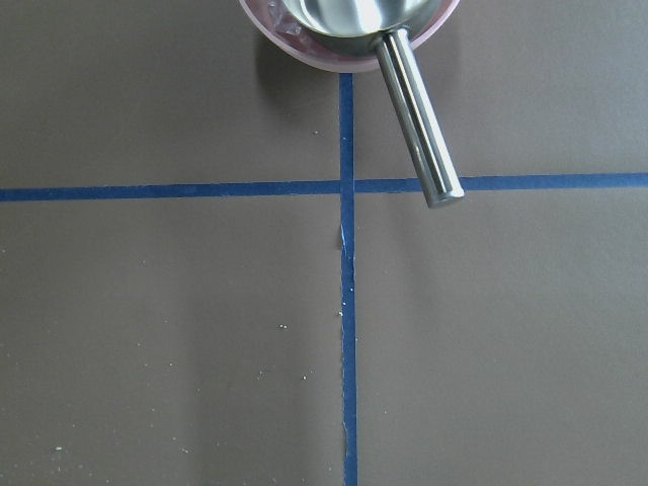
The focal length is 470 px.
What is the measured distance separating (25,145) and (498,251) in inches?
14.71

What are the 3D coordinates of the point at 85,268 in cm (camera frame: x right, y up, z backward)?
(-18.8, -2.1, -36.7)

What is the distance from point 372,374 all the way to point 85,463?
0.782 feet

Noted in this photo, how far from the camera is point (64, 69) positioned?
36.5 centimetres

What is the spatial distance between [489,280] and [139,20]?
331mm

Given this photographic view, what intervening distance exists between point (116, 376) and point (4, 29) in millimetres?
288

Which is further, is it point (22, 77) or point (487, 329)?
point (22, 77)

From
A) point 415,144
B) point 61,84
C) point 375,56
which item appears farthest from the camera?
point 61,84

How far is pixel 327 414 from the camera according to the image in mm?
353

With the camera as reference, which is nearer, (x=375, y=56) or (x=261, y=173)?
(x=375, y=56)

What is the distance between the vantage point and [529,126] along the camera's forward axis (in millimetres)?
338

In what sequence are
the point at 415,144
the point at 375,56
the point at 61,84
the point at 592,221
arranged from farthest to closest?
the point at 61,84 → the point at 592,221 → the point at 375,56 → the point at 415,144

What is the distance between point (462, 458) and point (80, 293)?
318 mm

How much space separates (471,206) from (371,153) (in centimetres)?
8.3

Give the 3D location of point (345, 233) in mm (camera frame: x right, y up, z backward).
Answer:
(15, 6, -350)

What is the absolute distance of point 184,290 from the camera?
36.1cm

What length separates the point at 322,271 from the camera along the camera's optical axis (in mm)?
352

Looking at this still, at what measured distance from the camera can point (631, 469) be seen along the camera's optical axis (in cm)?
33.6

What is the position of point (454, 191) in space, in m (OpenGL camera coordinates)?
(0.063, 0.024, -0.229)

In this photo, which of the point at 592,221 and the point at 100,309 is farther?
the point at 100,309

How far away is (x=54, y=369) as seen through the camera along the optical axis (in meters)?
0.370

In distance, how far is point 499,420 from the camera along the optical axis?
34.3 centimetres

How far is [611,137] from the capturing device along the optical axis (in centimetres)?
33.4
